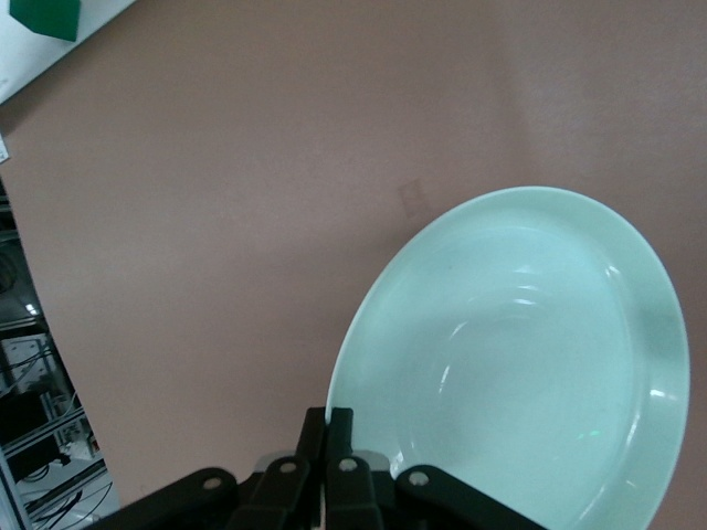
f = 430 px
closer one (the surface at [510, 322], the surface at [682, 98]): the surface at [510, 322]
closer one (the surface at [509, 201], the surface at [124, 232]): the surface at [509, 201]
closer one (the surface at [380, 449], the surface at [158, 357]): the surface at [380, 449]
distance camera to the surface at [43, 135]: 60 cm
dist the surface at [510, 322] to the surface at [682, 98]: 22 cm
